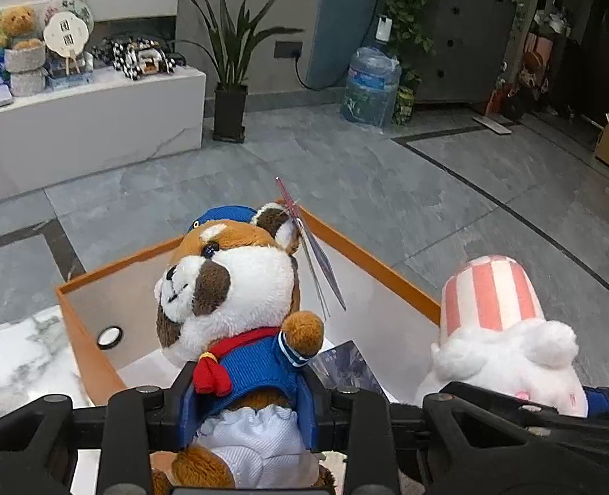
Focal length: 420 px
Estimate how far from the lens the blue sailor suit @ <261, 371> is. Answer in inches. -> ~5.0 inches
What depth does the camera see the orange-rimmed open box @ <373, 261> at? Answer in inches. -> ~12.9 inches
The surface at <483, 147> or the surface at <576, 280>, which one's closer? -> the surface at <576, 280>
Camera-wise, the surface at <34, 104> or the surface at <529, 171>, which is closer? -> the surface at <34, 104>
Of the surface at <175, 219> and the surface at <496, 397>, which sits deeper in the scene? -> the surface at <175, 219>
distance the orange-rimmed open box @ <373, 261> and the blue sailor suit @ <261, 371>
Answer in inches. -> ~8.4 inches
So how far away from us is the surface at <59, 15> in this picture? Answer in inches. -> ~42.0 inches
